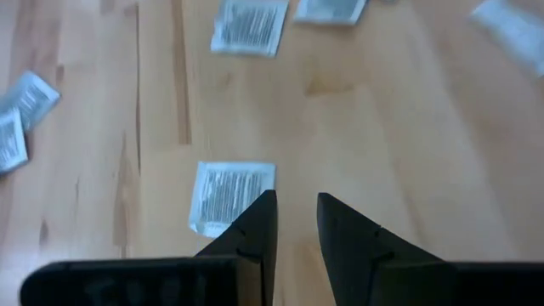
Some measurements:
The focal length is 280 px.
How far are you from the packet near (231,197)? Measure from the fingertips. A rough figure will do.
3 inches
